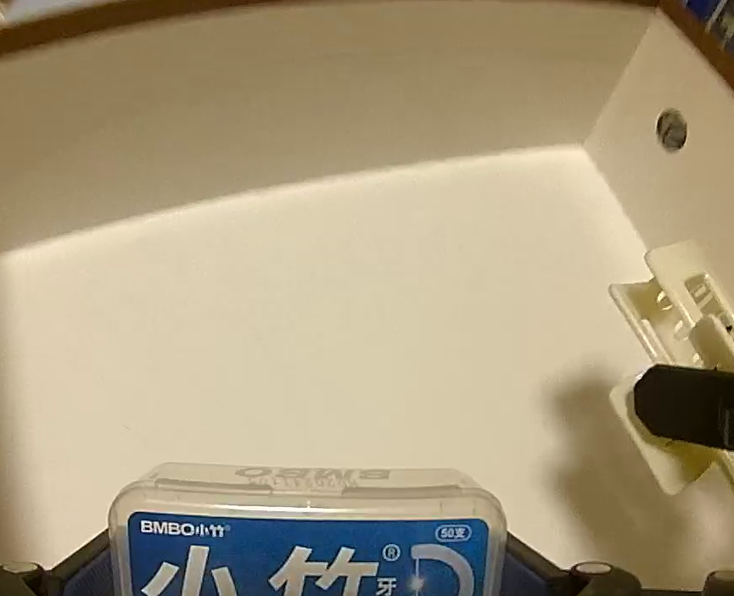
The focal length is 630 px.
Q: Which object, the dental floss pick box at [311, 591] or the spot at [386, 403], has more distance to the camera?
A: spot at [386, 403]
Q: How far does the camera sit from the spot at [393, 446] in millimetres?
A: 240
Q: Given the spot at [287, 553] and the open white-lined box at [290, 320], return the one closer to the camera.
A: spot at [287, 553]
